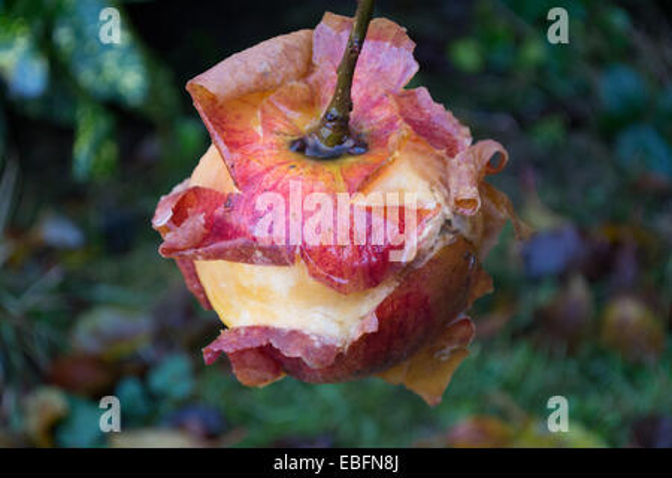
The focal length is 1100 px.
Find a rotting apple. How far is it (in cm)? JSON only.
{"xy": [335, 277], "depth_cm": 21.7}
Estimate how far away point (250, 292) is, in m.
0.227
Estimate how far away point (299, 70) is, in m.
0.235
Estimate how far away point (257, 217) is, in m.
0.219
